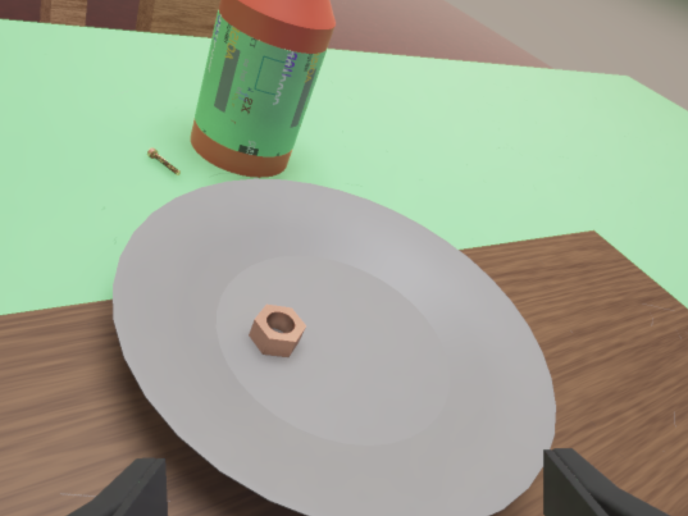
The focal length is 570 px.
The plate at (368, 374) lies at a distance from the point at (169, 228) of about 4 in.
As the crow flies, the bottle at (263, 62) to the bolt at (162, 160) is 3 in.
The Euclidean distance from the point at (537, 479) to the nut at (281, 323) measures 5 in.
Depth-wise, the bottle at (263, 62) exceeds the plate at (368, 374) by 2 in.
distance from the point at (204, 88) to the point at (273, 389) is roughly 7 in
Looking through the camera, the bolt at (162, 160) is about 12 in away.
